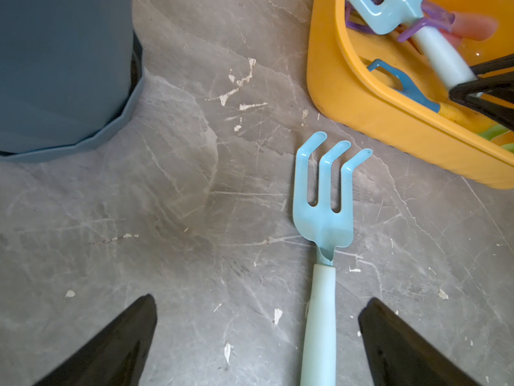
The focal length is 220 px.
From the hand camera, give the grey-blue pot at <38, 76>'s vertical offset from the gripper centerline. Round it.
3 inches up
Would a move to the left bring the gripper in line with the grey-blue pot at <38, 76>?
yes
